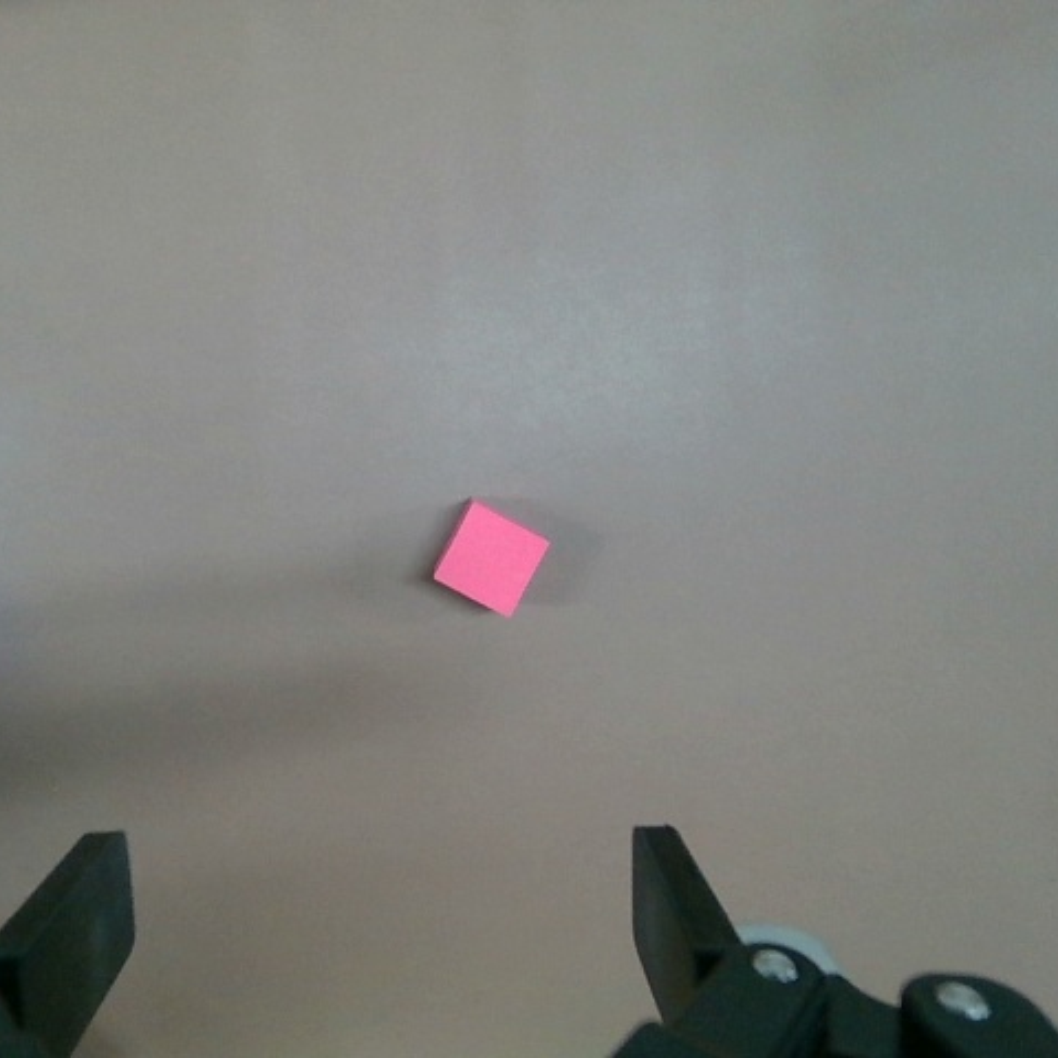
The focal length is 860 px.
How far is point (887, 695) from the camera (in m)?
0.654
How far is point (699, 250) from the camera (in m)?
0.622
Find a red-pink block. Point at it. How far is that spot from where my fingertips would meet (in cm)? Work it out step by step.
Where the fingertips would meet: at (383, 843), depth ≈ 16.4 cm
Red-pink block: at (490, 560), depth ≈ 58.5 cm
Ahead = object depth - fingertip depth = 58.5 - 16.4 = 42.1 cm
Right of the fingertips ≈ 4.6 cm
Down from the fingertips ≈ -4.0 cm
Total distance = √(ahead² + right² + down²) = √(42.1² + 4.6² + (-4.0)²) = 42.5 cm
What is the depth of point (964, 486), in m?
0.638
